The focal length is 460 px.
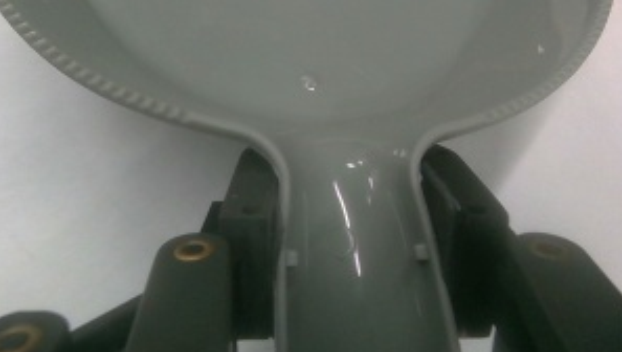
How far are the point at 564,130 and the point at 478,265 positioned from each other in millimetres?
142

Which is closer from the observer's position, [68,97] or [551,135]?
[68,97]

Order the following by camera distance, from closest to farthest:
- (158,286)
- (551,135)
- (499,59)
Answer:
(158,286) < (499,59) < (551,135)

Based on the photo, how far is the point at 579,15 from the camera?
124 mm

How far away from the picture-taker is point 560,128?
189 mm

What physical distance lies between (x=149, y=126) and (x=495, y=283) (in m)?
0.13

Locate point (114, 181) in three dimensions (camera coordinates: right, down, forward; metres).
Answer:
(-0.068, 0.002, 0.155)

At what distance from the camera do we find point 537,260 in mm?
67

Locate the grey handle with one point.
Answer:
(359,265)

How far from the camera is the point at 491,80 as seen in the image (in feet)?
0.36

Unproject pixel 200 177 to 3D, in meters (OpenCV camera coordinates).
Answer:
(-0.039, 0.000, 0.160)

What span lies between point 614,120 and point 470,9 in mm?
107

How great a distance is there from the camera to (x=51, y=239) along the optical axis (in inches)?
5.77

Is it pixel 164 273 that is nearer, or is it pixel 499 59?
pixel 164 273

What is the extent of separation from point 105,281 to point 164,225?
0.082 ft

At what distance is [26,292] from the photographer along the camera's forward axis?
0.464 feet

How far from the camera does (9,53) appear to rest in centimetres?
16.2

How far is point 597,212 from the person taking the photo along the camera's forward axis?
180 millimetres
